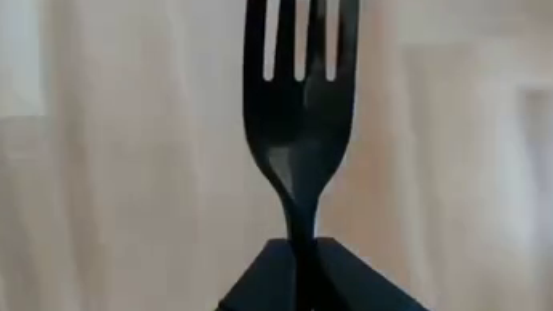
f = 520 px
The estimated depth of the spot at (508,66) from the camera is 21.4 cm.
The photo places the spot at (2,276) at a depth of 16.5 cm.
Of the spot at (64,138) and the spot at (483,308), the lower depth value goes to the spot at (64,138).
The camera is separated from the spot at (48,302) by 16.9 cm.
